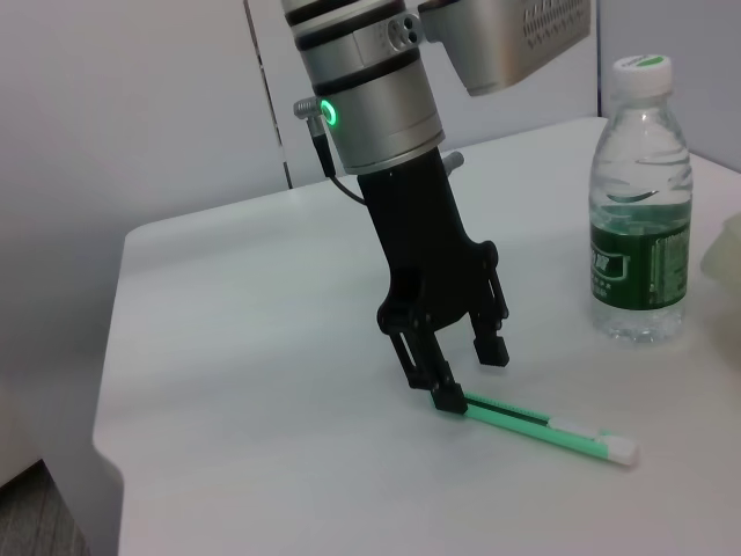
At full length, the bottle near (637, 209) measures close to 18 centimeters.
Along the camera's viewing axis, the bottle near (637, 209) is 42 centimeters out.
